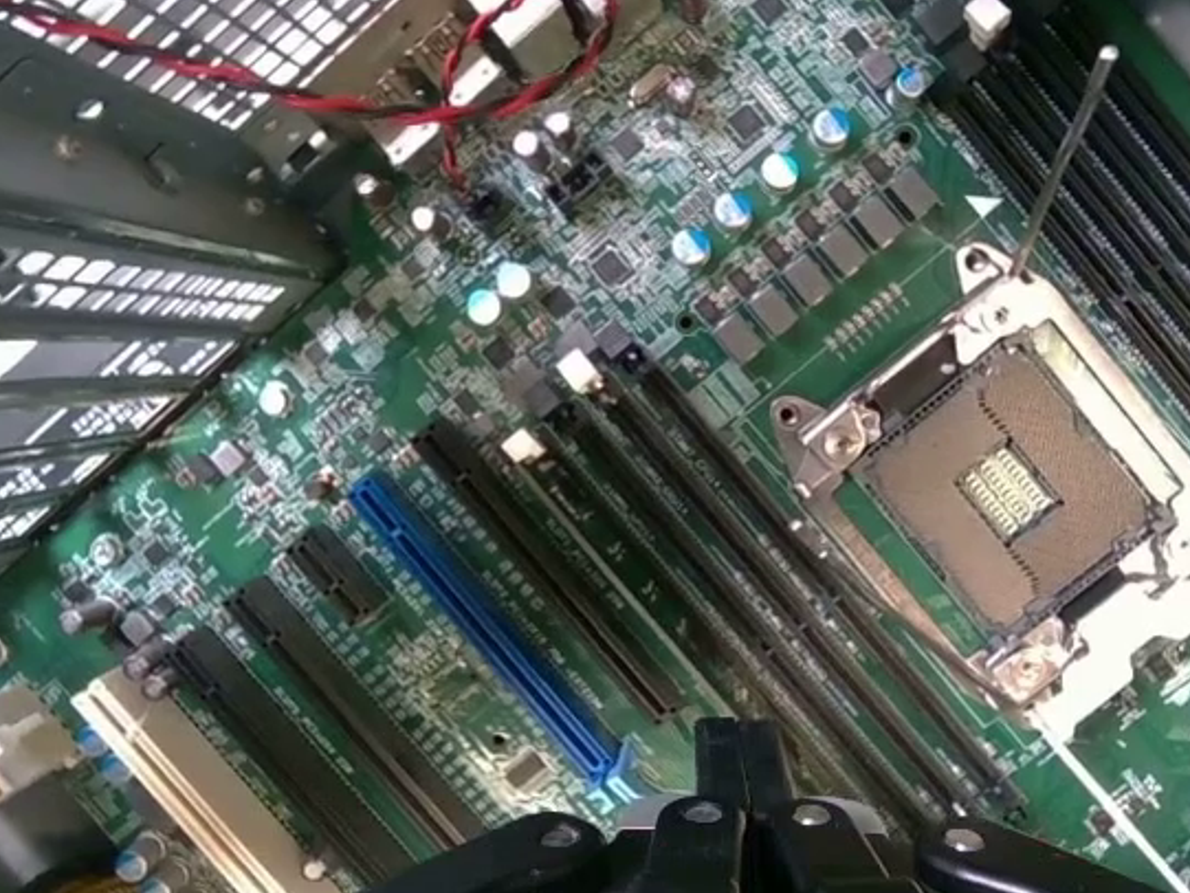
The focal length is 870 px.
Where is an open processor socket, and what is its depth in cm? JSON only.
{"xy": [1021, 473], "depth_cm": 20.6}
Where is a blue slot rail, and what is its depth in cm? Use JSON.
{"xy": [493, 638], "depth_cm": 20.4}
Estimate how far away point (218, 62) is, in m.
0.149
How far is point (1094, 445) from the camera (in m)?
0.203
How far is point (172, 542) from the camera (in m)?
0.216
